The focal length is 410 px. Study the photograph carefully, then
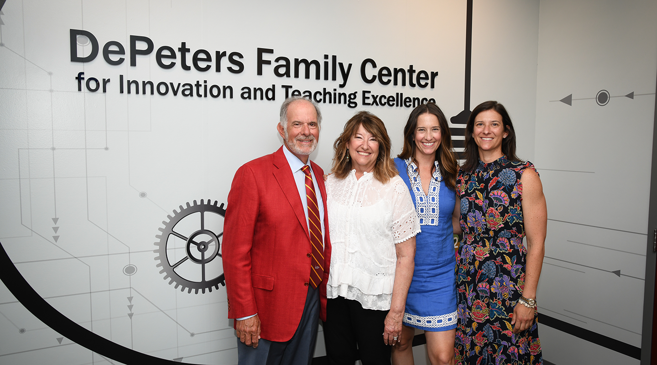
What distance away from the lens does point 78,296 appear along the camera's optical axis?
2211 mm

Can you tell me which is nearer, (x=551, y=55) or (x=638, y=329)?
(x=638, y=329)

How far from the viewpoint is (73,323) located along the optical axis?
2.22m

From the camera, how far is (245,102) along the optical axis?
2.51 m

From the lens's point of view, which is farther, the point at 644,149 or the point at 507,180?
the point at 644,149

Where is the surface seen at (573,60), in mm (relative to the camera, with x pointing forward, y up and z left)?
(3234, 961, -1931)

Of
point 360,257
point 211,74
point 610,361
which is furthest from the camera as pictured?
point 610,361

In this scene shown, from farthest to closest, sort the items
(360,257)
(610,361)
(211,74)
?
(610,361) > (211,74) > (360,257)

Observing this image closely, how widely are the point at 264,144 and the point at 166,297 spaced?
108cm

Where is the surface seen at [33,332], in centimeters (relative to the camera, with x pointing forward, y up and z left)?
(216, -79, 155)

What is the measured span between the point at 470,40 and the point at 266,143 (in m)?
1.91

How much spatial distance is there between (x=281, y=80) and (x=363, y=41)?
69cm

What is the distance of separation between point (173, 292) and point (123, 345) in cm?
38

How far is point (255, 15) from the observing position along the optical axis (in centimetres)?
250

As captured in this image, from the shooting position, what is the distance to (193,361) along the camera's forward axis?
2.52m

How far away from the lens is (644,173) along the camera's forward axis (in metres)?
2.78

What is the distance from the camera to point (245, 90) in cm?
250

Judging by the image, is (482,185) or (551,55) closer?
(482,185)

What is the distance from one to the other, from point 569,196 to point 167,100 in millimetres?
3044

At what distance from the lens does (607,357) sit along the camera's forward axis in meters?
3.01

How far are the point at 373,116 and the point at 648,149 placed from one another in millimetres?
2024

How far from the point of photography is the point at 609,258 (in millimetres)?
3006

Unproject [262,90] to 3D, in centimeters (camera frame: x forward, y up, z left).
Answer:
(255, 57, 41)
